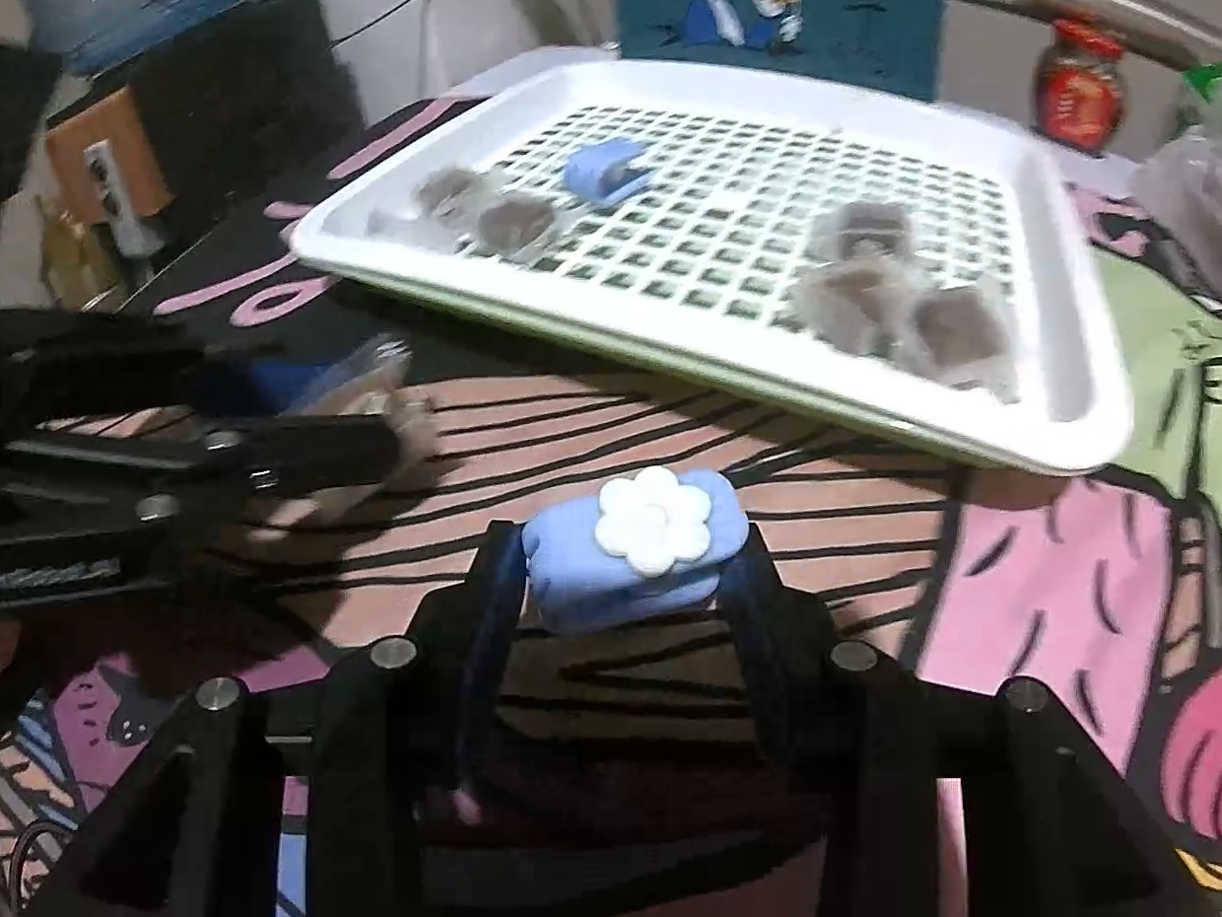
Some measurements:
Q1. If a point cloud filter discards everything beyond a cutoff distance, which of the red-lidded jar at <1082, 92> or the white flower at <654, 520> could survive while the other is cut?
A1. The white flower

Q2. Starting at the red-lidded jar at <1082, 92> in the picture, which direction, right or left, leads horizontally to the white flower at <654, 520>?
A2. Left

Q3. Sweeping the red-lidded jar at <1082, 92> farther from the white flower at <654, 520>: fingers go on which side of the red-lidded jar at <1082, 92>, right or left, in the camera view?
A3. Left

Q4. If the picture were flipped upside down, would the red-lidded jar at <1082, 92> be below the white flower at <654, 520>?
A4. Yes

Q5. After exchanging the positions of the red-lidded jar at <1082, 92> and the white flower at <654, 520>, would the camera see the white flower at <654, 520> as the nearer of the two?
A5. No

